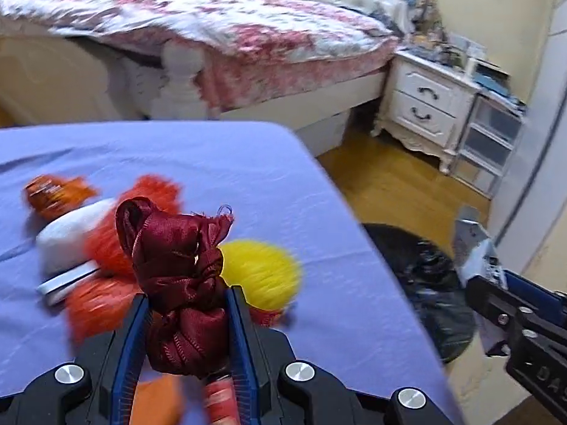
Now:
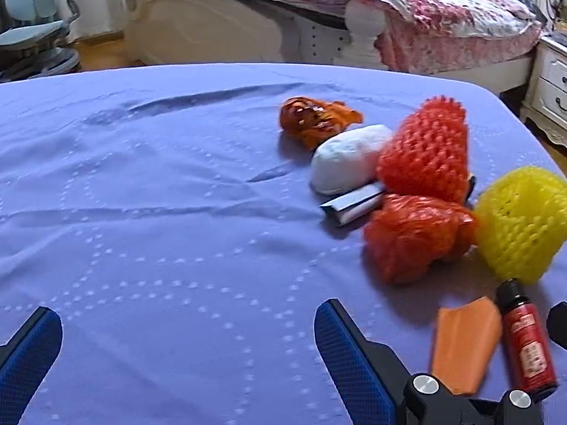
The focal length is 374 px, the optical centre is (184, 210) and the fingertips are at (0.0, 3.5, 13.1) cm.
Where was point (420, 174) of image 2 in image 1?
[109, 261]
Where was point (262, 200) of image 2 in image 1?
out of view
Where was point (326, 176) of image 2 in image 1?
[45, 258]
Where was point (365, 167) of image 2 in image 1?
[80, 247]
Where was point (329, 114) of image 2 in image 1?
[62, 193]
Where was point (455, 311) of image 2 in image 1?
[146, 386]
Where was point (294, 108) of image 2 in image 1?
[31, 191]
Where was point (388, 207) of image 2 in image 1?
[74, 295]
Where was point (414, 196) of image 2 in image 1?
[105, 279]
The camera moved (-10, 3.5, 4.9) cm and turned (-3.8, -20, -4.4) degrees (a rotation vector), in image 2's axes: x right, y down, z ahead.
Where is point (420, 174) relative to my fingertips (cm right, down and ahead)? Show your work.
In image 1: (109, 261)
Lens distortion: too large to triangulate
Depth ≈ 18.1 cm
Right of the camera ≈ 13.4 cm
Down from the camera ≈ -2.1 cm
From the fingertips = (right, down, depth) − fingertips = (13.4, -2.1, 18.1) − (0.0, 3.5, 13.1) = (13.4, -5.6, 5.0) cm
Between the fingers? no
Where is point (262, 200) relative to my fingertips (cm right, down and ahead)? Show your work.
In image 1: out of view, so can't triangulate
Depth ≈ 24.2 cm
Right of the camera ≈ 5.2 cm
Down from the camera ≈ -0.7 cm
From the fingertips = (right, down, depth) − fingertips = (5.2, -0.7, 24.2) − (0.0, 3.5, 13.1) = (5.2, -4.2, 11.1) cm
Between the fingers? no
